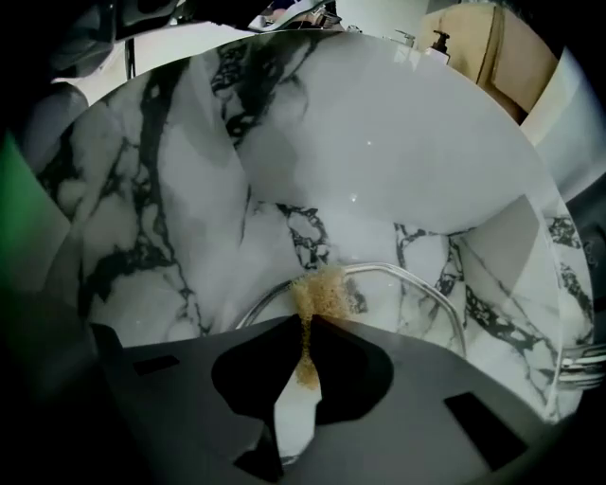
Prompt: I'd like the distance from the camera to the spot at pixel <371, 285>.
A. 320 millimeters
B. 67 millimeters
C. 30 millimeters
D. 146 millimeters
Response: D

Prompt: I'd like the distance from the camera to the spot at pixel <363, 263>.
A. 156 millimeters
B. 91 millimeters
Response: A

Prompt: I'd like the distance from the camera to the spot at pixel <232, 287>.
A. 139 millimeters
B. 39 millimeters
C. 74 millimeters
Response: A

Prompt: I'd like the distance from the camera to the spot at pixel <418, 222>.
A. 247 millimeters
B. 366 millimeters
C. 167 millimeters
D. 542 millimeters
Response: C

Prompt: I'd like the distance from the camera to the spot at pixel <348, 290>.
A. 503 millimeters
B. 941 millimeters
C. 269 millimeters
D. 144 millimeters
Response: D

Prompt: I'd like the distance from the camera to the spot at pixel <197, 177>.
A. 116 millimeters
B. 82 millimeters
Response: B

